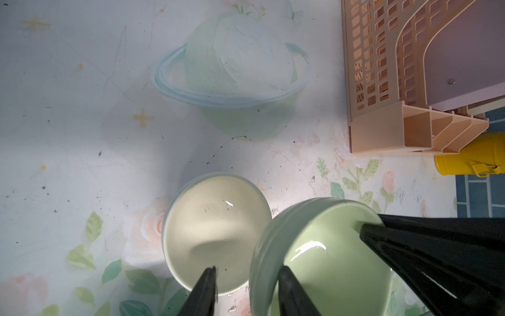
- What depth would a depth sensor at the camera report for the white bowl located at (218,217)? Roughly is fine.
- about 25 cm
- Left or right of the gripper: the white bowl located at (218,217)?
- left
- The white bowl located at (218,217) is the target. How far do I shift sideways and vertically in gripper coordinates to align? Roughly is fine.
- 4 cm to the left, then 8 cm down
